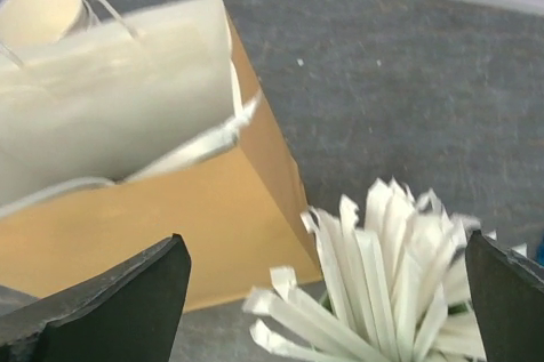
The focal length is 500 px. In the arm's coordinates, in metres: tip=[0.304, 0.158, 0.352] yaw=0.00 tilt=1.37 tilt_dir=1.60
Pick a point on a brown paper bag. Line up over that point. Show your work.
Brown paper bag: pixel (231, 201)
Where the gripper would land: (370, 354)
Offset right in the picture: about -0.076 m
Offset up in the picture: about 0.078 m
Picture right, in the arm's axes = (cos(yaw), sin(yaw)) = (cos(0.00), sin(0.00)) = (1.000, 0.000)
Picture up, in the arm's axes = (-sin(yaw), cos(yaw)) = (0.000, 1.000)
Move = offset right * picture right + offset up * picture up = -0.076 * (1.000, 0.000) + 0.078 * (0.000, 1.000) = (-0.076, 0.078) m
Goal = tip + move = (0.304, 0.158) + (-0.076, 0.078) = (0.228, 0.236) m
Length of the move = sqrt((-0.076)^2 + 0.078^2) = 0.109 m
Already lined up (within 0.02 m)? 0.109 >= 0.02, so no
